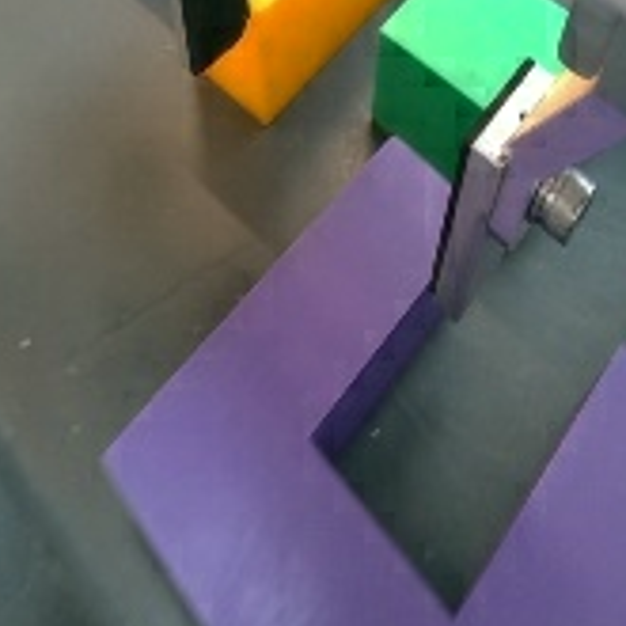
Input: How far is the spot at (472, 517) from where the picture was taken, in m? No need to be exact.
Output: 0.16 meters
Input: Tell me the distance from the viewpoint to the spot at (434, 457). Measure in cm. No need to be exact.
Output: 16 centimeters
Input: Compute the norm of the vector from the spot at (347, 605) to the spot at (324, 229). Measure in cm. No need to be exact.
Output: 7 centimeters
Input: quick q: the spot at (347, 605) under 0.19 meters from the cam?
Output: yes
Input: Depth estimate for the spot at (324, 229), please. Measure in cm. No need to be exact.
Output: 15 centimeters
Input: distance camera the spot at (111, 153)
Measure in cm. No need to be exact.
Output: 20 centimeters
